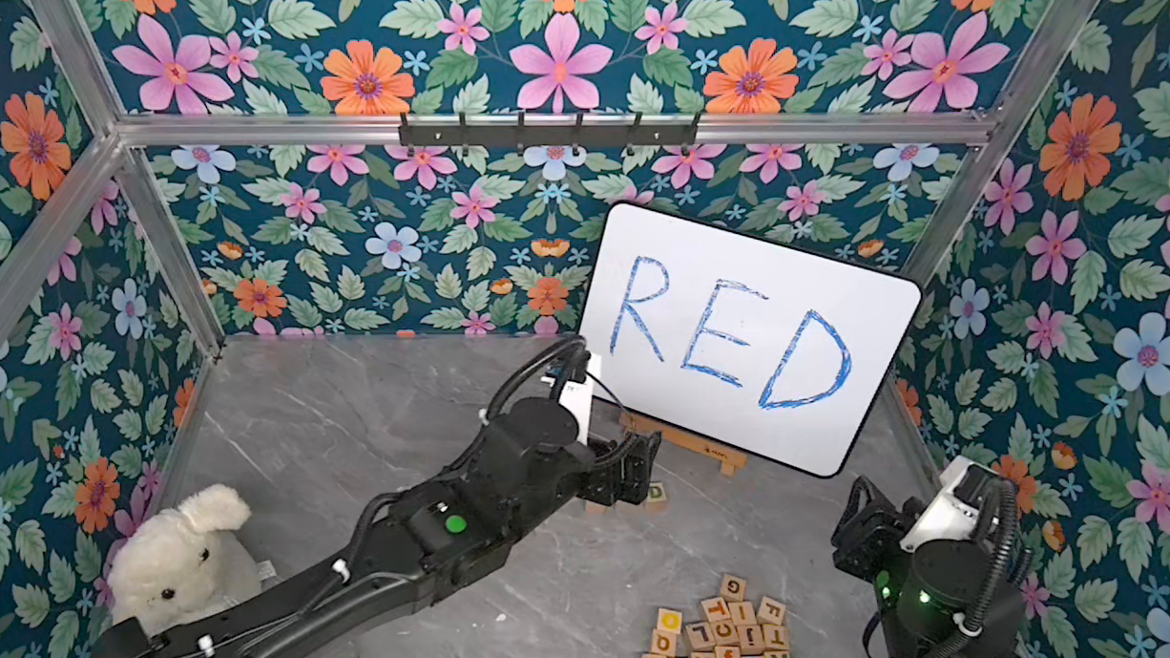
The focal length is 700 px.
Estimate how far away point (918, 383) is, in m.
1.168
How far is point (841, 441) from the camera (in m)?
0.950
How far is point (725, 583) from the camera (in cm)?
91.5
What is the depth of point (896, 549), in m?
0.600
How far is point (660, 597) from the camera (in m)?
0.933
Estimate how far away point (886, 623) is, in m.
0.568
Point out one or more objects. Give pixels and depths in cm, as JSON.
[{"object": "wooden G letter block", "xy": [733, 588], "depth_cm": 90.6}]
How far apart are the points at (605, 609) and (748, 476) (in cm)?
31.0
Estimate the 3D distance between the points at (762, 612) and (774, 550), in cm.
11.7
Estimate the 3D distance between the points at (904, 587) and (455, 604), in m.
0.563
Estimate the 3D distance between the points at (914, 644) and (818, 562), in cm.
45.3
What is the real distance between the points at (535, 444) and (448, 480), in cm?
10.1
